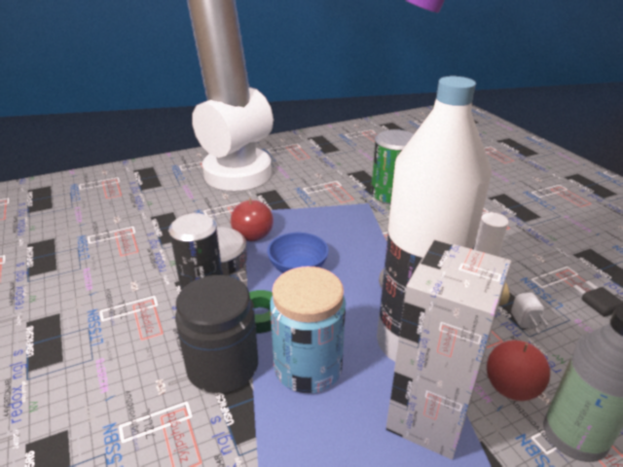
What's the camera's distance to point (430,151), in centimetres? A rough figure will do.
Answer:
The depth is 43 cm.
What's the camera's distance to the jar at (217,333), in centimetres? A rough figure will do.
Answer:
The depth is 48 cm.
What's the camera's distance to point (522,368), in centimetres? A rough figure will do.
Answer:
The depth is 50 cm.
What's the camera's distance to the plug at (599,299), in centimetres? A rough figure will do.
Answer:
The depth is 64 cm.
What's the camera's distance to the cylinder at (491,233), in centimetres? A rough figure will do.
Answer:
The depth is 67 cm.
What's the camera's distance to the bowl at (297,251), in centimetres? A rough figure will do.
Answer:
The depth is 73 cm.
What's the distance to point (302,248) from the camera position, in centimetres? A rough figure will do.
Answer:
Roughly 73 cm from the viewpoint.
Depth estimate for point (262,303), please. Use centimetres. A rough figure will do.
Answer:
Somewhere near 64 cm.
